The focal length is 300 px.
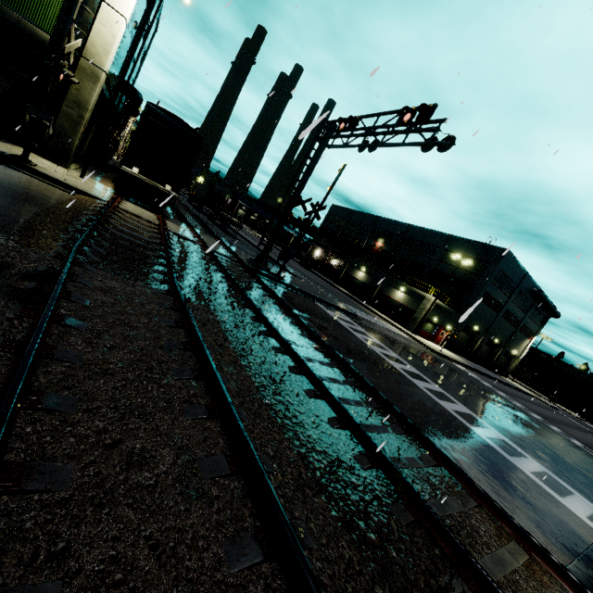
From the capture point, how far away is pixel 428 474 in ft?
17.2

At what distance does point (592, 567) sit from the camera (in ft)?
18.0

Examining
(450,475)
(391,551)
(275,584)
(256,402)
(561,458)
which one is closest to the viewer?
(275,584)

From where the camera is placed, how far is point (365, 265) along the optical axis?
44625mm

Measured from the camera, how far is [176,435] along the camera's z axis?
3.17m

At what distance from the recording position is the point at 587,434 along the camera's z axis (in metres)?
36.0

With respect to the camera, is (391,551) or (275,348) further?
(275,348)

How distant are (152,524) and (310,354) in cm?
607

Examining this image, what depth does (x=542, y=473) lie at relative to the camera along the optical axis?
9.75 metres

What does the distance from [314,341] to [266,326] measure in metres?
2.14

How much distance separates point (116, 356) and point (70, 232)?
207 inches

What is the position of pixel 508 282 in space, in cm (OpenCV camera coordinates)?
(2950, -200, 4131)

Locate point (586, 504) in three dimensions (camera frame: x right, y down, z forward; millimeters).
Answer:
(9001, 6446, 9188)

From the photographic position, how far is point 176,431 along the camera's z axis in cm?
322

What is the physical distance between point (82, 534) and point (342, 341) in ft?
36.3

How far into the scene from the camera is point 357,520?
347 centimetres

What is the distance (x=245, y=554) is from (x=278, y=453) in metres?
1.46

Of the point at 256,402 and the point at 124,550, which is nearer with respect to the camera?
the point at 124,550

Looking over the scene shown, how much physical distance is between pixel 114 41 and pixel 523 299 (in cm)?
5520

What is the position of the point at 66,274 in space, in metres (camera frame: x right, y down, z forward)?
(-3.68, -0.35, 4.74)

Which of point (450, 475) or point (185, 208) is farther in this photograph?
point (185, 208)

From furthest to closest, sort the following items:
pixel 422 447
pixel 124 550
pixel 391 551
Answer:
pixel 422 447
pixel 391 551
pixel 124 550

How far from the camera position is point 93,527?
2.04 metres
